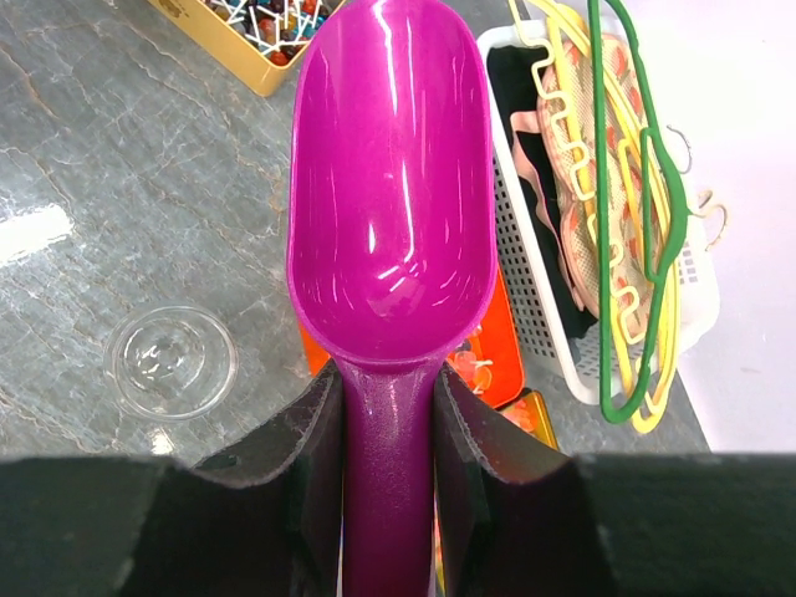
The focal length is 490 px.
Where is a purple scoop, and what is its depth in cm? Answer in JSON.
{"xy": [391, 241], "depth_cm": 13.5}
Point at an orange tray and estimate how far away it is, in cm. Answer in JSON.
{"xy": [493, 342], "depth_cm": 48.6}
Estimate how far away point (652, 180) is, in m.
0.482
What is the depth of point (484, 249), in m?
0.131
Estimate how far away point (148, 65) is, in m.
0.377
